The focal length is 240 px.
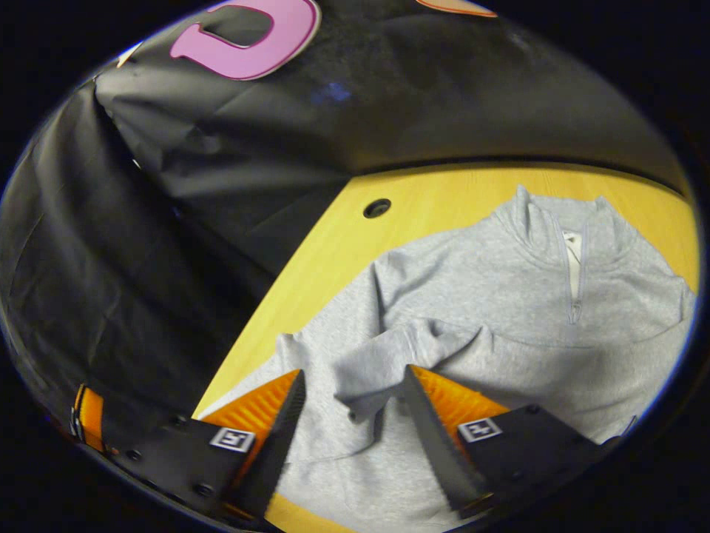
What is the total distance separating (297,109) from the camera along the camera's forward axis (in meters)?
0.320

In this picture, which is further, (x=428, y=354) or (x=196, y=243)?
(x=196, y=243)

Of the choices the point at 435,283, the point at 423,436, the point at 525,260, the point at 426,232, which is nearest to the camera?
the point at 423,436

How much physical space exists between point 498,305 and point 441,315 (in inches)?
2.20

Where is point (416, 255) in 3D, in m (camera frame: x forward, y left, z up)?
(0.277, -0.074, 0.015)

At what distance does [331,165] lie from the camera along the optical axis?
1.448 ft

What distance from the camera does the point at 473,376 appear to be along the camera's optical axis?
0.142 metres

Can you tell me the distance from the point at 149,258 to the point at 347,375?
718mm

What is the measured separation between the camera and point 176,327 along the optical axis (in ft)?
1.810

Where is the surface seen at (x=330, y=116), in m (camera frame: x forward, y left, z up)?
(0.336, 0.039, 0.297)

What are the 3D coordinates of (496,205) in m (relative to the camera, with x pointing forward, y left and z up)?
(0.267, -0.190, 0.093)

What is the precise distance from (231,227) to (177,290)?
0.288 metres

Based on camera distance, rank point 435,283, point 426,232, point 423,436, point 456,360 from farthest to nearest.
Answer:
point 426,232, point 435,283, point 456,360, point 423,436

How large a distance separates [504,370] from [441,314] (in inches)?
3.51

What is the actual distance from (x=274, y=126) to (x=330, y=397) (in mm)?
482

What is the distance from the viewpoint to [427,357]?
0.161 meters

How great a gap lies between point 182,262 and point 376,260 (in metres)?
0.650

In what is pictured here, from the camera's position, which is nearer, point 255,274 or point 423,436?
point 423,436

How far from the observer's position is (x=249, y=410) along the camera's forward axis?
0.254 feet

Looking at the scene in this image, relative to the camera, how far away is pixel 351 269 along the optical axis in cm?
32.4

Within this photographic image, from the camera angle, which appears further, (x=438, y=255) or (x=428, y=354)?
(x=438, y=255)

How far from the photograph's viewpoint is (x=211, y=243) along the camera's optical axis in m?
0.658

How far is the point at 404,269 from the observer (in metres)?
0.269
